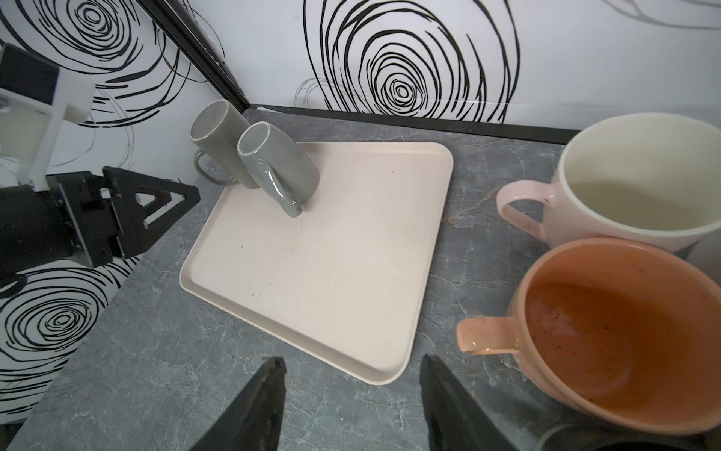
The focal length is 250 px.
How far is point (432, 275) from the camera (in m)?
0.268
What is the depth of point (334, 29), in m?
0.362
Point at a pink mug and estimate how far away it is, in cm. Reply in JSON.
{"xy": [566, 222], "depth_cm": 16.9}
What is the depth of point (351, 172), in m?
0.372
